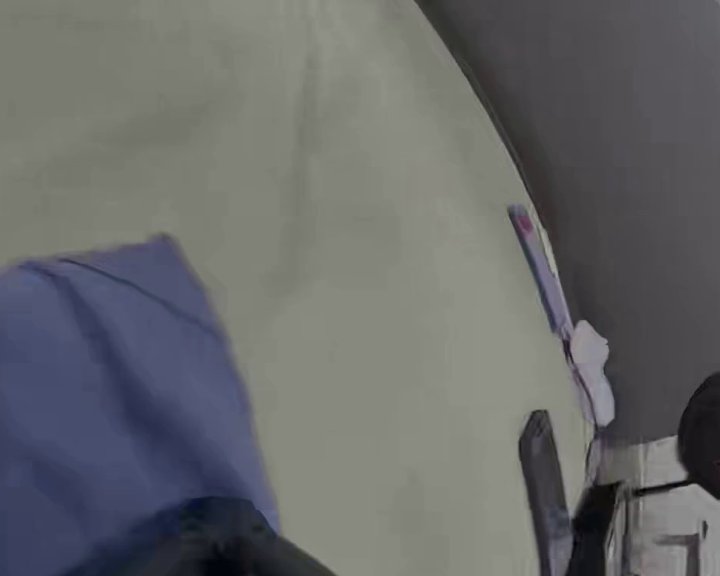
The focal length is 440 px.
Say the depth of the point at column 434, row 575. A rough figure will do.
I'd estimate 8in.

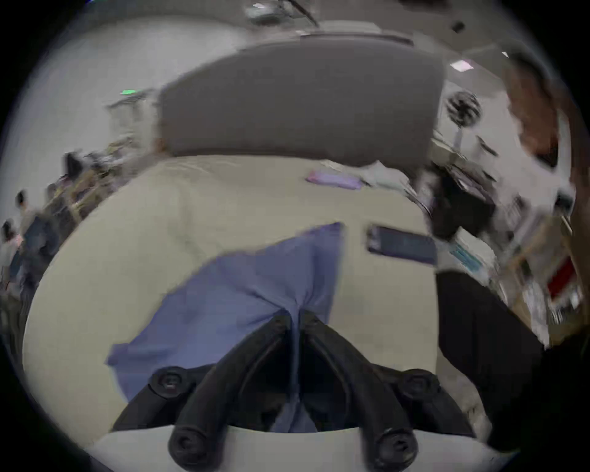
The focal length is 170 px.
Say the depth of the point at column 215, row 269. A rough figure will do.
I'd estimate 9in.

